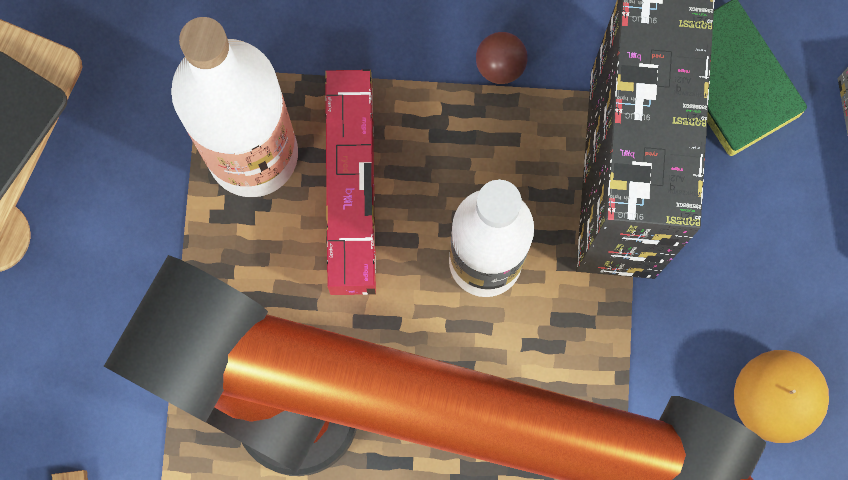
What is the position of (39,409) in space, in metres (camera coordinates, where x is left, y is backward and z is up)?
(0.310, -1.263, -0.137)

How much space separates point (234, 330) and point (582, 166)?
434 millimetres

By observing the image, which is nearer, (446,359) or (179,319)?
(179,319)

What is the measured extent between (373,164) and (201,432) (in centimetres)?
25.8

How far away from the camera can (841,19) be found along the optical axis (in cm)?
132.6

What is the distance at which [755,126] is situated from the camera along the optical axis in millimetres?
1283

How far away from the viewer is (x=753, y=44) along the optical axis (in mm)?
1296

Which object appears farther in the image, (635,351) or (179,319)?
(635,351)

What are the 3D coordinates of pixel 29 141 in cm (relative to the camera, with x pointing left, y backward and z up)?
(29.4, -116.8, 7.3)

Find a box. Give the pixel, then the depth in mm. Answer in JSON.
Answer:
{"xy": [350, 182], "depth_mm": 1249}

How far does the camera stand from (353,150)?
125.3 cm

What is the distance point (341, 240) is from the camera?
4.067 ft

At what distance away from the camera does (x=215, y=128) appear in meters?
1.10

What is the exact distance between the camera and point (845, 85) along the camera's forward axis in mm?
1296

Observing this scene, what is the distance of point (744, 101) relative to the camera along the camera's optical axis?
4.222 feet

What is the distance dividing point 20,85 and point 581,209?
1.489 ft

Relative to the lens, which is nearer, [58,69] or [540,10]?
[58,69]

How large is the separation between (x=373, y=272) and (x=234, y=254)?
0.415 ft
